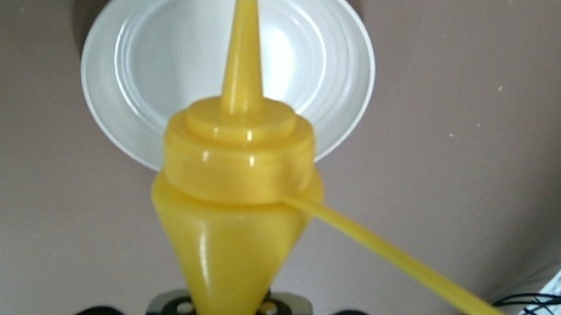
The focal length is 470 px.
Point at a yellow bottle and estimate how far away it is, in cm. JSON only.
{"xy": [238, 147], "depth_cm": 10.6}
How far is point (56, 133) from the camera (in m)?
0.369
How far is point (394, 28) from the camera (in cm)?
33.4
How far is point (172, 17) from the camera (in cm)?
30.2
